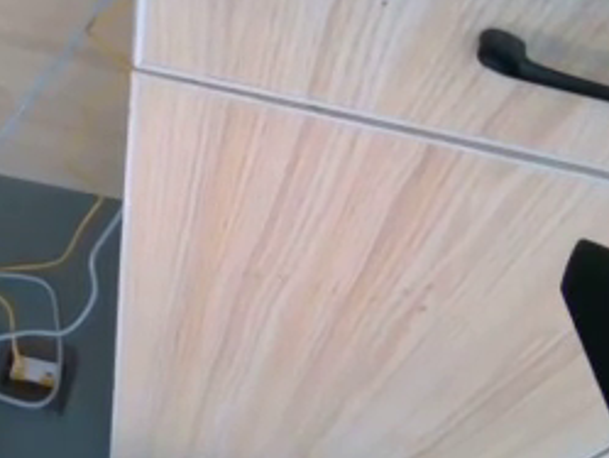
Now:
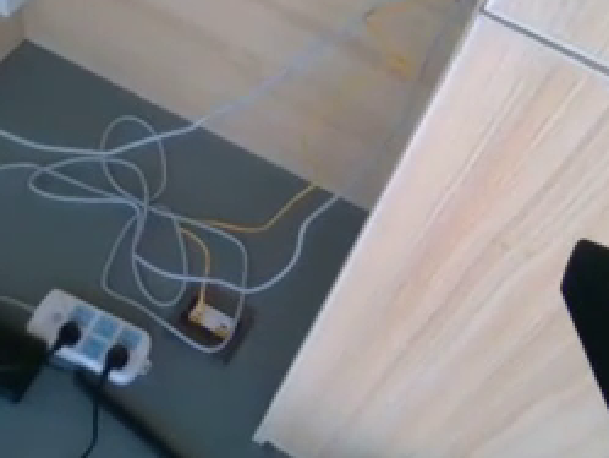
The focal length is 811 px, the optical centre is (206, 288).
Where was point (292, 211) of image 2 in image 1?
[86, 233]
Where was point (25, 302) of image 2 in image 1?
out of view
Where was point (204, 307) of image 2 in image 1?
[23, 360]
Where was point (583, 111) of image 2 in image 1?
[276, 142]
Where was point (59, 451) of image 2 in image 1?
out of view
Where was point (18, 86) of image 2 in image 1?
out of view
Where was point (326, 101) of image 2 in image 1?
[85, 116]
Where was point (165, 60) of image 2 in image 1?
out of view
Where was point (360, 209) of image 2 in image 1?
hidden
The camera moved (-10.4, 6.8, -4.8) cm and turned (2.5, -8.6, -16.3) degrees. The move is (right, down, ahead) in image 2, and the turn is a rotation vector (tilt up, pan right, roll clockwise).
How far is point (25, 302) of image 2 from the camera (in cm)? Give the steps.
In image 1: out of view, so can't triangulate
Estimated depth ≈ 112.3 cm
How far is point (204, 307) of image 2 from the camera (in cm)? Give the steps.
In image 1: (23, 360)
Lens distortion: small
Corrected for the turn = (23, 360) rotated by (-2.5, 8.6, 16.3) degrees = (128, 357)
Disparity in x = 128 - 204 = -76 px
Pixels from centre = 128 - 206 = -78 px
Depth = (focal length · move right - pixels from centre · move ahead) / disparity = (811 · (-10.4) - (-78) · (-4.8)) / (-76) = (-8434.4 - 374.4) / (-76) = -8808.8 / (-76) = 115.9 cm
